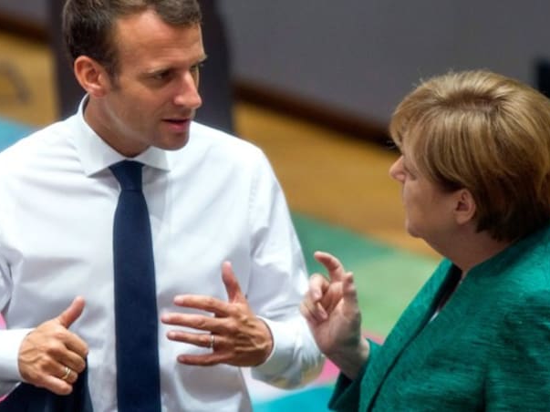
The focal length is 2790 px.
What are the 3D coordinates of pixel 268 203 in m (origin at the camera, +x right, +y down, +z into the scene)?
(-0.01, 0.00, 5.35)

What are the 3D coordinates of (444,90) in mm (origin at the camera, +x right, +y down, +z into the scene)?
(273, -186, 4494)

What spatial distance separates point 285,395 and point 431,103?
3.96m

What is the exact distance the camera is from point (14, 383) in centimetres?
511

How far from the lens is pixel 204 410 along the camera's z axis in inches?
208

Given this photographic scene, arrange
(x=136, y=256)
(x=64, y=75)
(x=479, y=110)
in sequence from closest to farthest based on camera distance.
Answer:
(x=479, y=110) < (x=136, y=256) < (x=64, y=75)

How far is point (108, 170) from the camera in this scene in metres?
5.24

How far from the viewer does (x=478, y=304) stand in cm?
447

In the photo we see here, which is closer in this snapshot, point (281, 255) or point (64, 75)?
point (281, 255)

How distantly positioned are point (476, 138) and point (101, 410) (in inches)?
47.5

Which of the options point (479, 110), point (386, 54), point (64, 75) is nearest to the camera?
point (479, 110)

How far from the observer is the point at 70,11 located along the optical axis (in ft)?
16.6

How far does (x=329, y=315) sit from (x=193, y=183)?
0.44 meters

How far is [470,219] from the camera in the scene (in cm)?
444

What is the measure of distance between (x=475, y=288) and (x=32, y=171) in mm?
1059

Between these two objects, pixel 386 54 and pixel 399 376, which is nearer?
pixel 399 376

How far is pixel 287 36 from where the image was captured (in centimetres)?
1424

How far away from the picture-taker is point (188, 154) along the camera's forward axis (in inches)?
211

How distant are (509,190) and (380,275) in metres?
6.07

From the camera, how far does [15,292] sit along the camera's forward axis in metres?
5.15

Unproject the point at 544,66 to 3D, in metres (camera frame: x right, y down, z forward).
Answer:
(1.15, -0.59, 11.91)

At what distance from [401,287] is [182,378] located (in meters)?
4.94

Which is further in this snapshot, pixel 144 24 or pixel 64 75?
pixel 64 75
